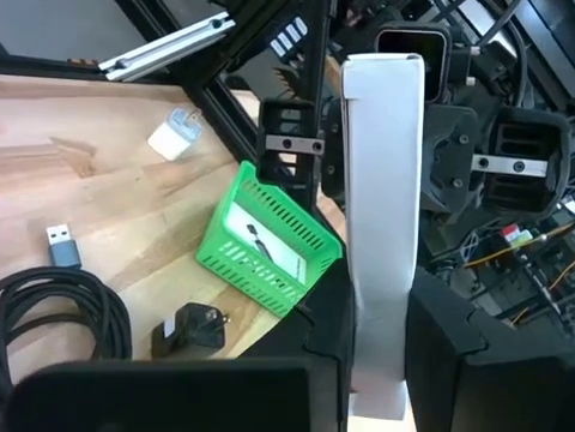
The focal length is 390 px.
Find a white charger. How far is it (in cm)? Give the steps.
Location: (175, 136)
Opposite edges: (166, 120), (192, 144)
Apparent size = sqrt((192 - 166)**2 + (144 - 120)**2) = 35 px
Physical size ~ 3.2 cm
Depth = focal length * physical size / apparent size = 390 * 3.2 / 35 = 35.7 cm
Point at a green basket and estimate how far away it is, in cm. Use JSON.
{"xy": [229, 256], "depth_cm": 33.2}
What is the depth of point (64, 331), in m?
0.23
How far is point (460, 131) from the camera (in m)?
0.22
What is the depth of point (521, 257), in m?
3.99
